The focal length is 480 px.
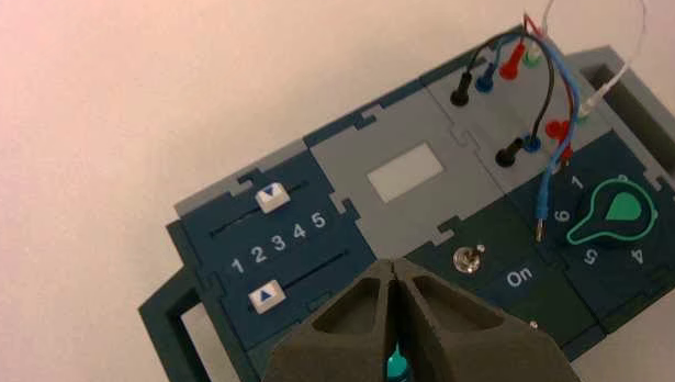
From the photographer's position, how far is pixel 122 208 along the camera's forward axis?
0.414 meters

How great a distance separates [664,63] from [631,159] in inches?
7.70

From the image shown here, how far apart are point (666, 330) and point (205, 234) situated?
36.3 centimetres

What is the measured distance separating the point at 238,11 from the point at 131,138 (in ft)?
0.539

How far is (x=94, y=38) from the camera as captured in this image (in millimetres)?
474

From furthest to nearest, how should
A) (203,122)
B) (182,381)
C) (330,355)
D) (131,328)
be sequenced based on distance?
(203,122), (131,328), (182,381), (330,355)

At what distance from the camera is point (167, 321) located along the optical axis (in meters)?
0.296

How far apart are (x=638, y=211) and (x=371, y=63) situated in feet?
0.869

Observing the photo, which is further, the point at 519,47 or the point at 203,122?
the point at 203,122

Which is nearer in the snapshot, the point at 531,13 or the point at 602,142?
the point at 602,142

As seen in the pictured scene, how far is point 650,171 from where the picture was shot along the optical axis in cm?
31.8

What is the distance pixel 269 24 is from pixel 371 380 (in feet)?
1.493

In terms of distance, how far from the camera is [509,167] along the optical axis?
322 mm

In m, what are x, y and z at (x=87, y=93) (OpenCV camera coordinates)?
(-0.233, -0.091, 0.453)

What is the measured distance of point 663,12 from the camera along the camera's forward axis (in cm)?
46.4

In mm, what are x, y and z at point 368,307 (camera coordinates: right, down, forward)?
(6, 24, 96)

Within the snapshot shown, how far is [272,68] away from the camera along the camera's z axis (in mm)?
455

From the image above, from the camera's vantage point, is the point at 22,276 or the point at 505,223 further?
the point at 22,276

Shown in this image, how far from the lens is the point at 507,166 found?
0.321 metres

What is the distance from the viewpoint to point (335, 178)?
324 millimetres

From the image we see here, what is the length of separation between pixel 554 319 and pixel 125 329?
0.317m

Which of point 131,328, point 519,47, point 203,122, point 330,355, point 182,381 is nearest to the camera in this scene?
point 330,355

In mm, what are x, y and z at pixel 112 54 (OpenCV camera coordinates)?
(-216, -132, 467)
